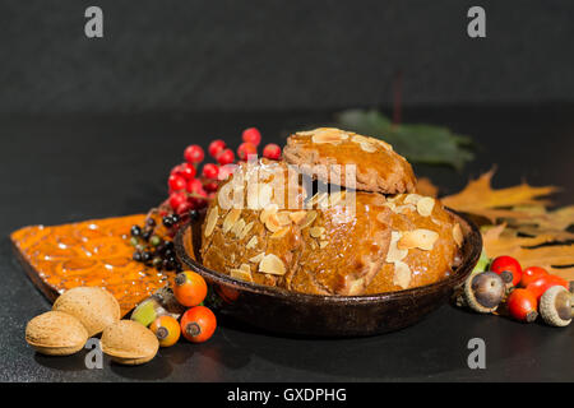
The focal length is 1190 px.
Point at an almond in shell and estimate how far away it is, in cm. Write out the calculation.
Pixel: (89, 307)
Endpoints: (56, 298), (120, 316)
Size in the image = sqrt((120 - 56)^2 + (316 - 298)^2) = 66 px
True size: about 3.3 cm
Depth = focal length * true size / size in the image = 1190 * 3.3 / 66 = 59.5 cm
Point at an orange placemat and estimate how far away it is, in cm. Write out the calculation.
Pixel: (87, 259)
Endpoints: (13, 242), (172, 274)
Size in the image = sqrt((172 - 13)^2 + (274 - 242)^2) = 162 px
True size: about 9.6 cm
Depth = focal length * true size / size in the image = 1190 * 9.6 / 162 = 70.5 cm
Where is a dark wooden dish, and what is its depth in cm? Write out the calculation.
Pixel: (328, 307)
Endpoints: (216, 297), (466, 277)
Size in the image = sqrt((466 - 216)^2 + (297 - 277)^2) = 251 px
True size: about 12.2 cm
Depth = focal length * true size / size in the image = 1190 * 12.2 / 251 = 57.8 cm
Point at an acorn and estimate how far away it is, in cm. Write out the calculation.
Pixel: (485, 291)
Endpoints: (470, 306), (500, 277)
Size in the image = sqrt((500 - 470)^2 + (306 - 277)^2) = 42 px
True size: about 2.2 cm
Depth = focal length * true size / size in the image = 1190 * 2.2 / 42 = 62.3 cm
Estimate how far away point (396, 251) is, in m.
0.590
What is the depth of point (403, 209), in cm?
60.5
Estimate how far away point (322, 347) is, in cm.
59.0
